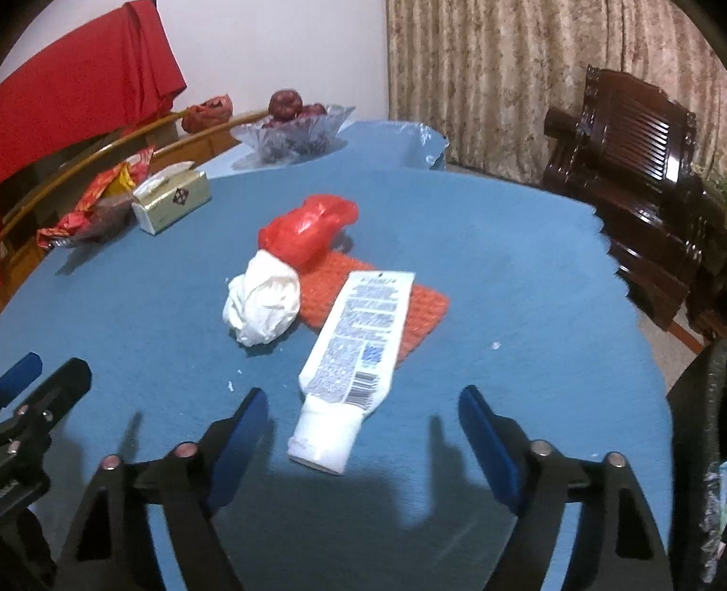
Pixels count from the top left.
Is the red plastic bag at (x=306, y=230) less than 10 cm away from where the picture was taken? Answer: no
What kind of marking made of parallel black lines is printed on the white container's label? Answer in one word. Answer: Barcode
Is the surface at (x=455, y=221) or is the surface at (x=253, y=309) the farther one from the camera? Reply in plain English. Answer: The surface at (x=455, y=221) is the more distant one.
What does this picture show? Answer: A black two-fingered gripper is over a blue-covered table with a white bottle or tube, an orange cloth, and crumpled white and red items on it, with a dark wooden chair behind.
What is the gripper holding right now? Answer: The gripper is open and isn't holding anything.
